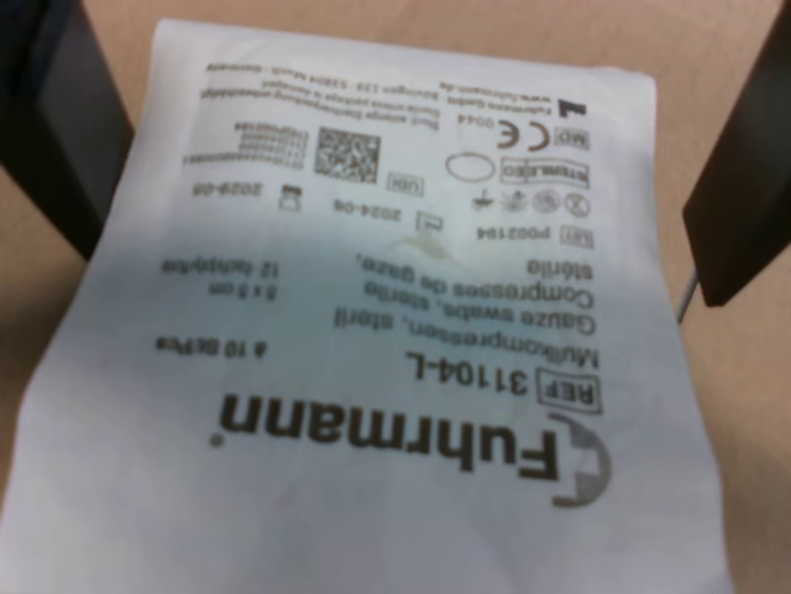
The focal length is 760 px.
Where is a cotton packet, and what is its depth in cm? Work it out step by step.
Pixel: (371, 333)
Endpoints: (71, 306), (671, 306)
Size in pixels = 671 - 71 = 600 px
Actual size ~ 6.9 cm
Distance from the camera = focal length * actual size / size in pixels = 760 * 6.9 / 600 = 8.7 cm
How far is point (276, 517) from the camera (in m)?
0.07
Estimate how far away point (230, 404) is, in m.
0.08
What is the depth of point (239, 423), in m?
0.08
